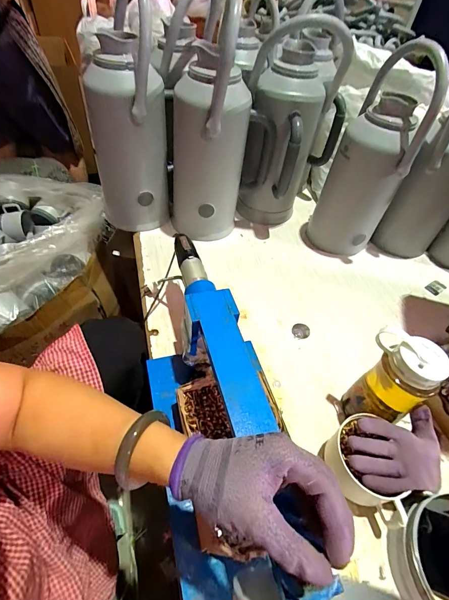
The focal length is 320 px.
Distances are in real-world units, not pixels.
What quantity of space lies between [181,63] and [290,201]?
401 millimetres

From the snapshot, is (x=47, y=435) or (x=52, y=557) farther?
(x=52, y=557)

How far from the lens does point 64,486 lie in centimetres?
50.3

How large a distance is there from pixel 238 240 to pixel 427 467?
0.585 m

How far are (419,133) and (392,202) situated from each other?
185mm

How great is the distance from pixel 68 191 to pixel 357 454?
1.062 m

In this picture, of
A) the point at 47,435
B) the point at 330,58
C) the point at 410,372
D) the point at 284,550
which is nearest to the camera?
the point at 284,550

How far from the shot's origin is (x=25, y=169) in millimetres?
1277

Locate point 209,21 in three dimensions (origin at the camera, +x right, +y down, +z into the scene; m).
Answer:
(-0.034, -0.633, 0.711)

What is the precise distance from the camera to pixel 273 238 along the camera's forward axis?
2.808ft

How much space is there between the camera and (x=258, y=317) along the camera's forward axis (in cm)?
67.0

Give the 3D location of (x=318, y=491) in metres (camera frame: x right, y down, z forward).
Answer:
(0.069, 0.140, 0.239)

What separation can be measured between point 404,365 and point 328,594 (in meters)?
0.276

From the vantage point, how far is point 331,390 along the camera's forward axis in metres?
0.594

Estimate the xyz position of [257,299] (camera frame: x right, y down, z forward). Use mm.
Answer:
(71, -2, 695)

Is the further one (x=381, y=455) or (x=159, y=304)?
(x=159, y=304)

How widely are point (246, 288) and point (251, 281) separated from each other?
23mm

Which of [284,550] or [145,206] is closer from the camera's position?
[284,550]

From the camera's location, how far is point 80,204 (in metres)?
1.019

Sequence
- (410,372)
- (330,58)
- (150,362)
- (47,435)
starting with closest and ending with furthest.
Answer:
(47,435) → (410,372) → (150,362) → (330,58)

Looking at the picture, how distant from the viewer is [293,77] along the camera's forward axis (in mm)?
648

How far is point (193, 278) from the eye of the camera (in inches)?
20.40

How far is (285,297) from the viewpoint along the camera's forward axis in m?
0.715
